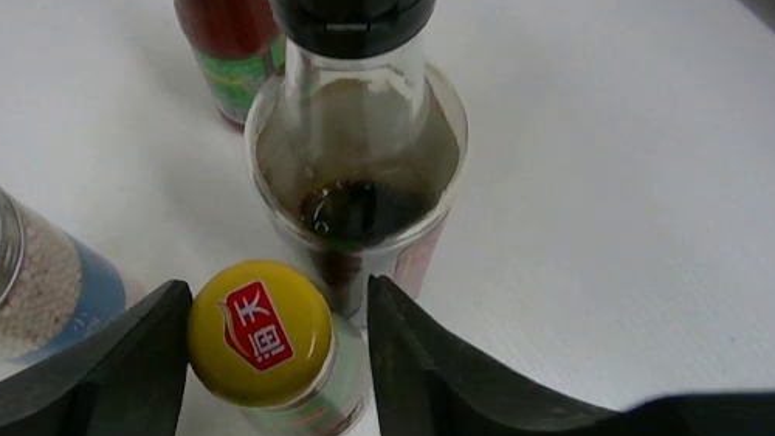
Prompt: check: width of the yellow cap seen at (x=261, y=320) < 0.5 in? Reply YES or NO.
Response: NO

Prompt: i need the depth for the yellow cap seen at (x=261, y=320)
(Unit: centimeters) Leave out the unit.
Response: 13.2

